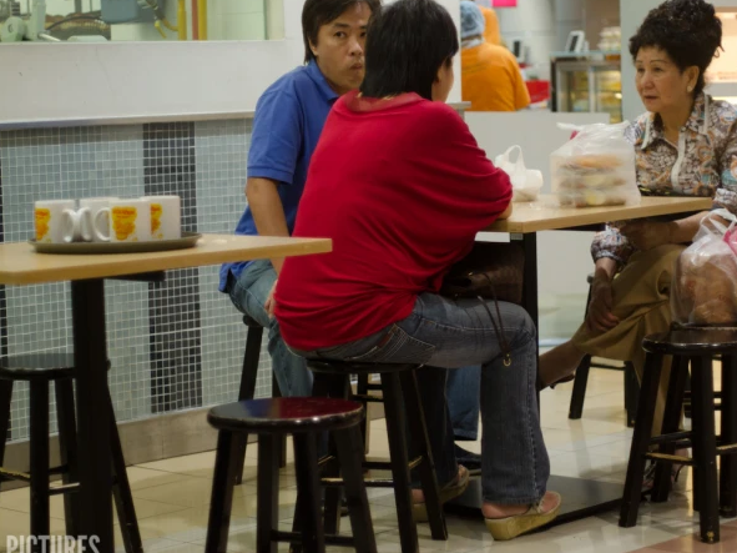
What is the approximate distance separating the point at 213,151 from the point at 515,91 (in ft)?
9.77

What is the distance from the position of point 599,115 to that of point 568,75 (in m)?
2.04

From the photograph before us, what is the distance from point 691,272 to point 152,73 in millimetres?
2018

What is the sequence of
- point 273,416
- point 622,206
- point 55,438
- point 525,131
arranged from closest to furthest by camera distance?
1. point 273,416
2. point 622,206
3. point 55,438
4. point 525,131

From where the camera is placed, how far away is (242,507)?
14.6ft

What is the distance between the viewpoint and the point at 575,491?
4.40 meters

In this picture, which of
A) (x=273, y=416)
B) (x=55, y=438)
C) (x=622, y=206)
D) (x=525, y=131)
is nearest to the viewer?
(x=273, y=416)

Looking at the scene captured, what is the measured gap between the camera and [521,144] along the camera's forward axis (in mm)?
7148

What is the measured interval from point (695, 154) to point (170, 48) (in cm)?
185

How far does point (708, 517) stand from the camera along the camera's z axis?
390cm

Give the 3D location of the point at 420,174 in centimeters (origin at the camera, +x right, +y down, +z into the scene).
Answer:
(13, -25, 360)

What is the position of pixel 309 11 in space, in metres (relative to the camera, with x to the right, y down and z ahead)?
(-0.17, -0.78, 4.27)

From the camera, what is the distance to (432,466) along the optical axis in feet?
12.7

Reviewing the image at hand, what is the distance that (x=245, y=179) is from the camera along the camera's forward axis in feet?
17.4

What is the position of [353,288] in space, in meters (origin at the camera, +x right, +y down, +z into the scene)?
(-0.04, 0.03, 3.57)

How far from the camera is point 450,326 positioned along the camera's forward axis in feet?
12.1

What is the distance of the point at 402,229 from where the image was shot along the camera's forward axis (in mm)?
3628

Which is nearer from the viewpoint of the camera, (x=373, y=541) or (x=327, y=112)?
(x=373, y=541)

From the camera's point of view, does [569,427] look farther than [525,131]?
No

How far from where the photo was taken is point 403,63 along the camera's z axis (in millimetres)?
3729

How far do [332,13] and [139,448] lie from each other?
1774 millimetres

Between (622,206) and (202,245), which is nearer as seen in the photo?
(202,245)

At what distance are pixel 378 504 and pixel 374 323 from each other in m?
1.01
